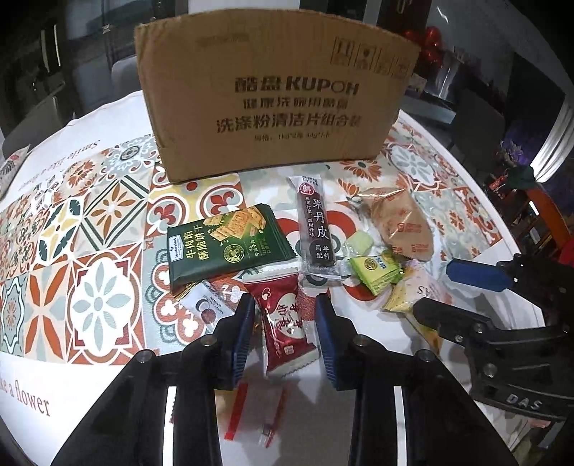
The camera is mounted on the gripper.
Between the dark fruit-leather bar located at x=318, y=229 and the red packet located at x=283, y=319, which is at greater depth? the dark fruit-leather bar
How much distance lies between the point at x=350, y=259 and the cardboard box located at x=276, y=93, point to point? around 5.3 in
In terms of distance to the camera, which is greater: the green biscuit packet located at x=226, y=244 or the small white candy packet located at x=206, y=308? the green biscuit packet
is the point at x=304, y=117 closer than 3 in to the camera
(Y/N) N
